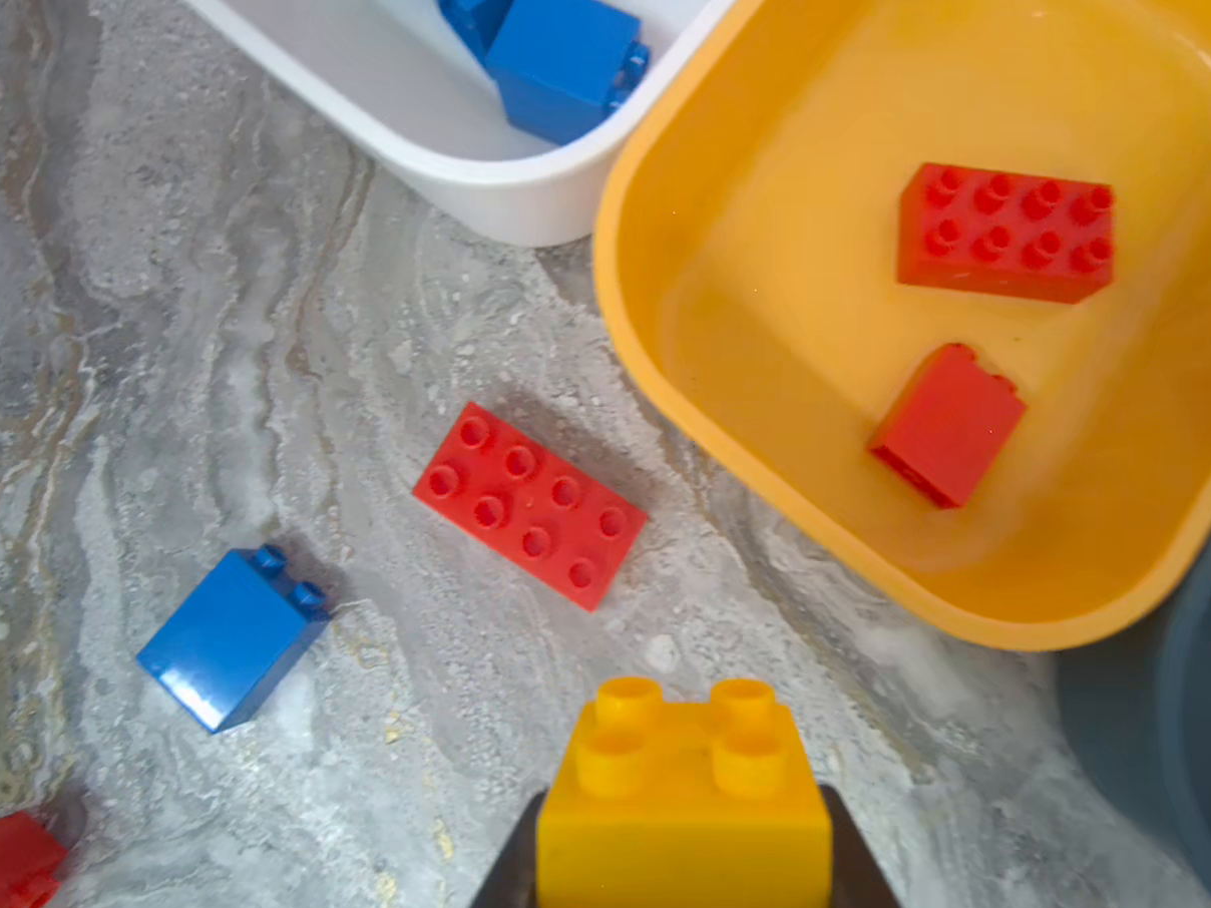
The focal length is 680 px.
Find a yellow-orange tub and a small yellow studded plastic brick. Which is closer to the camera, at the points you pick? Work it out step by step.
Yellow-orange tub: pixel (1190, 33), depth ≈ 24.3 cm
Small yellow studded plastic brick: pixel (682, 822), depth ≈ 7.3 cm
Compare the depths: 7.3 < 24.3
Answer: small yellow studded plastic brick
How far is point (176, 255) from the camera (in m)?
0.228
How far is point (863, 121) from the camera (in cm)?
24.1
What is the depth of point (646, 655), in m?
0.213
